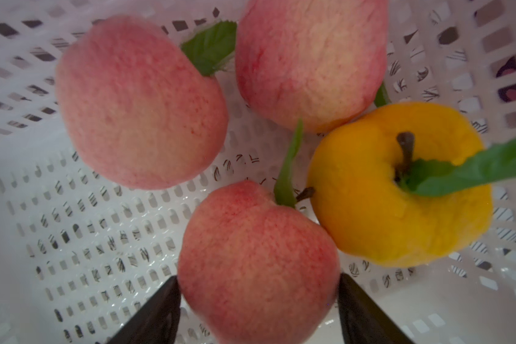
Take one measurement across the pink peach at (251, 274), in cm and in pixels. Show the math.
Real size ≈ 6.4 cm
Edges: (186, 228), (320, 322)
Apparent size = √((320 - 186)² + (322 - 228)²) = 164 px
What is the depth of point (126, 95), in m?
0.07
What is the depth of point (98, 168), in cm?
8.6
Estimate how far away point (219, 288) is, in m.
0.07
